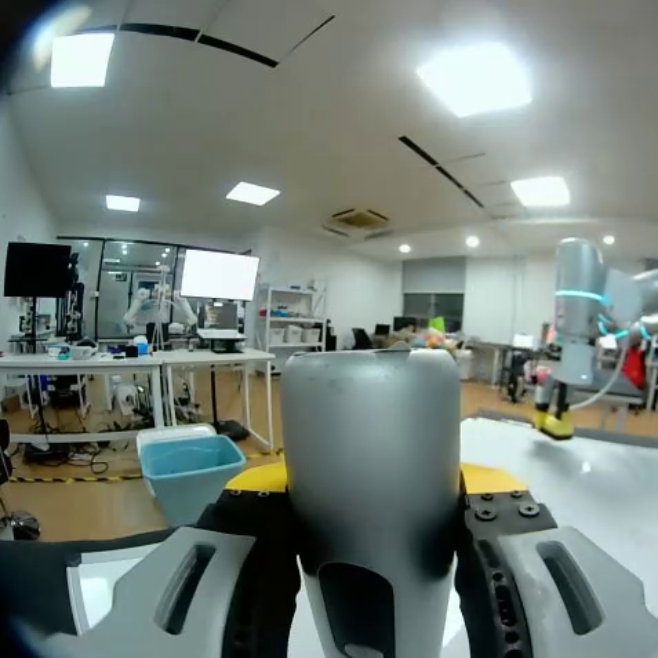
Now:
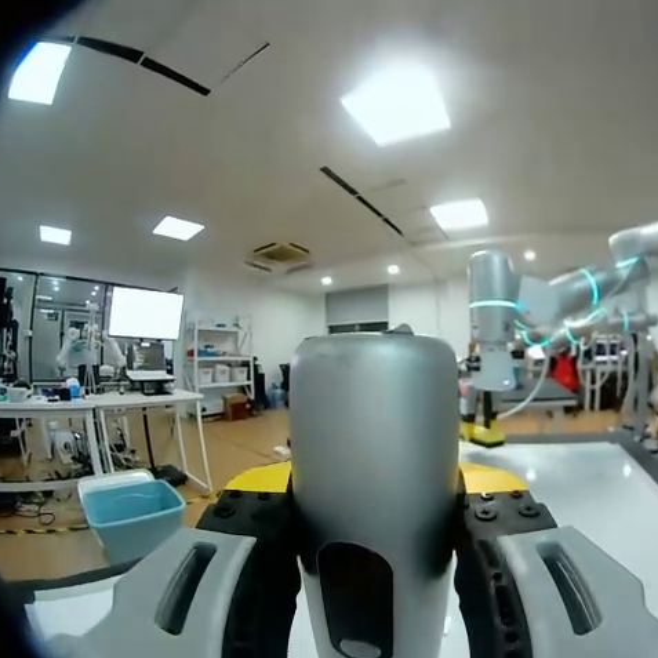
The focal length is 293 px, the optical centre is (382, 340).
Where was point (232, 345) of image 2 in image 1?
[306, 307]
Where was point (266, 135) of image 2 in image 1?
[341, 104]
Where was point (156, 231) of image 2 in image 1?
[229, 196]
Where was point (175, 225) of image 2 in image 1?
[250, 191]
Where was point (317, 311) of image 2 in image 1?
[394, 278]
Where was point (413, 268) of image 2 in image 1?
[492, 242]
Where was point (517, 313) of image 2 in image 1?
[602, 307]
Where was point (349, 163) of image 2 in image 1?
[429, 133]
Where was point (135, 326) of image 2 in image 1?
[207, 287]
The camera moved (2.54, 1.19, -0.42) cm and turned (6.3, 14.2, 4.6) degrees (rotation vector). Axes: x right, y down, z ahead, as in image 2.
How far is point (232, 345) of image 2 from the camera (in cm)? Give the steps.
In image 1: (306, 307)
Lens distortion: too large to triangulate
Estimated depth ≈ 483.0 cm
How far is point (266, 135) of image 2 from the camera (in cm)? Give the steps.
In image 1: (341, 104)
Lens distortion: too large to triangulate
Estimated depth ≈ 171.1 cm
